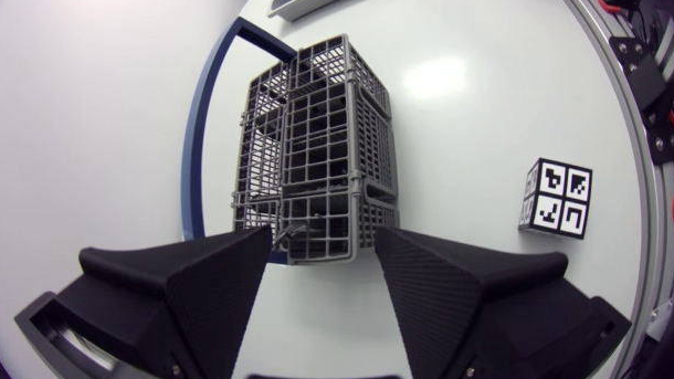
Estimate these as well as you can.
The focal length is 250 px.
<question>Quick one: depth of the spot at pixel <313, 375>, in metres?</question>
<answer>That's 0.300m.</answer>
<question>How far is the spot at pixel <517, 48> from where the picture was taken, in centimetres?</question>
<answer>It's roughly 22.5cm from the lens.</answer>
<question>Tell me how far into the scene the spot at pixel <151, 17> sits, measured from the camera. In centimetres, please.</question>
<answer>Looks like 45.6cm.</answer>
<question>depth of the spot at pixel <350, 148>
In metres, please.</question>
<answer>0.195m, roughly.</answer>
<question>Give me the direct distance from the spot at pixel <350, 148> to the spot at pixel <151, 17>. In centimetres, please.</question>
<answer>That's roughly 77.8cm.</answer>
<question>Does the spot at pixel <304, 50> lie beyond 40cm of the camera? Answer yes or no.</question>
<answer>No.</answer>
